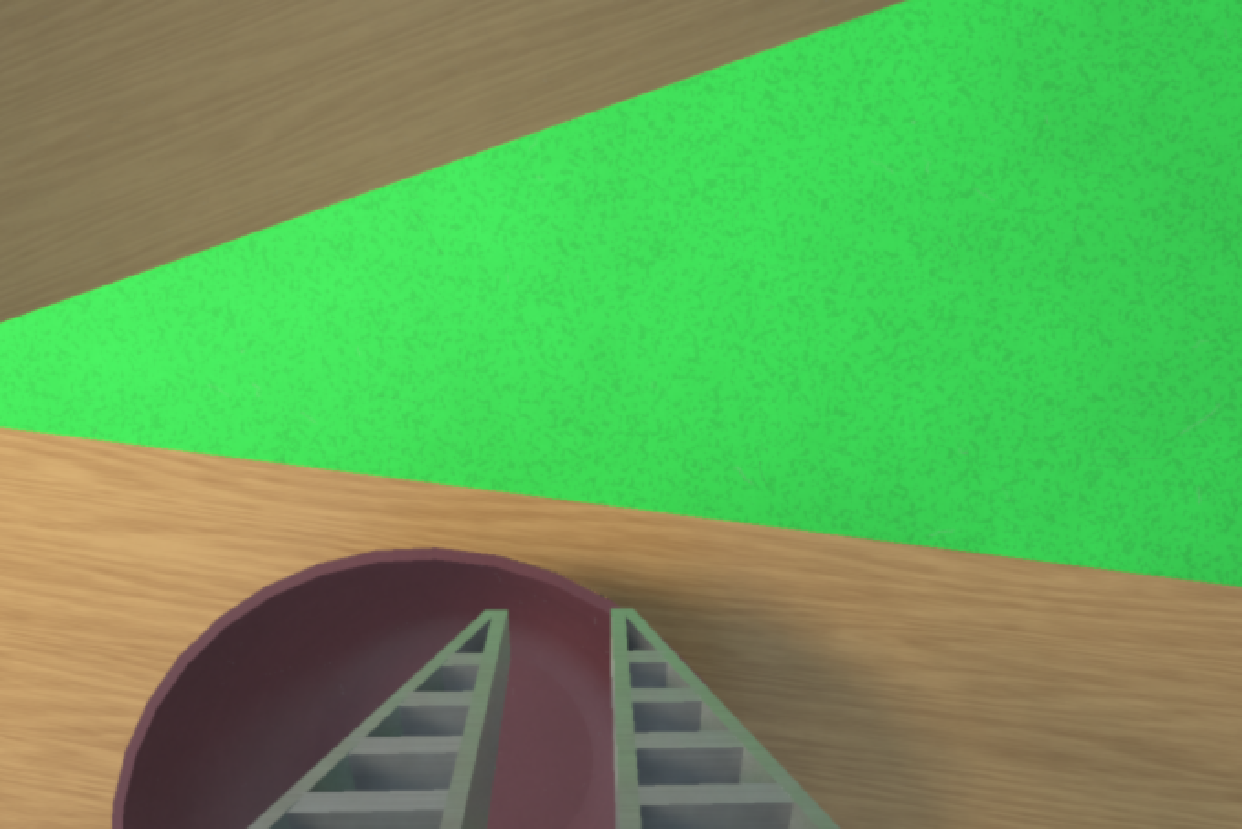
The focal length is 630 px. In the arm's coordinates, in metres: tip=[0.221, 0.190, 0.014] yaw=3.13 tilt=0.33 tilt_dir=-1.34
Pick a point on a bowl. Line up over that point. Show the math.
Bowl: pixel (348, 663)
Where the gripper would land: (599, 497)
Gap right in the picture ~ -0.080 m
Gap up in the picture ~ -0.052 m
Picture right, in the arm's axes = (cos(yaw), sin(yaw)) = (cos(3.13), sin(3.13)) = (-1.000, 0.012)
Picture up, in the arm's axes = (-sin(yaw), cos(yaw)) = (-0.012, -1.000)
Move = gap right * picture right + gap up * picture up = -0.080 * (-1.000, 0.012) + (-0.052) * (-0.012, -1.000) = (0.081, 0.051) m
Target = tip + move = (0.221, 0.190) + (0.081, 0.051) = (0.302, 0.241) m
Distance to move = sqrt(0.081**2 + 0.051**2) = 0.096 m
Lined up before the move (within 0.02 m)? 0.096 >= 0.02, so no
